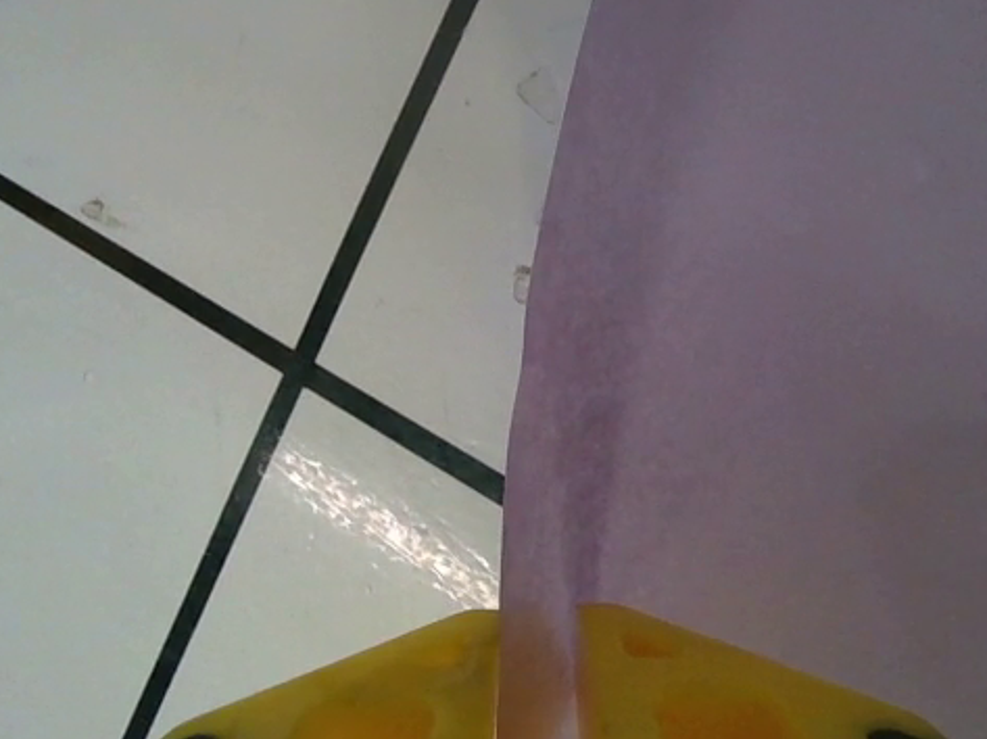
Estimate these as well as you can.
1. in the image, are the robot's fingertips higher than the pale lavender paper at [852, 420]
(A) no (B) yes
(A)
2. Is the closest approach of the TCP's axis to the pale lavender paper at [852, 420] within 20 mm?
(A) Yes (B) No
(B)
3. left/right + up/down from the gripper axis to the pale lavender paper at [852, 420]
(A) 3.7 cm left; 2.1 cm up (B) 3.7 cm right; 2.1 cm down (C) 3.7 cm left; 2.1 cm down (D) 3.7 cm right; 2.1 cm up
(D)
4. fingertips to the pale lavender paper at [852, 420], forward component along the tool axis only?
1.6 cm
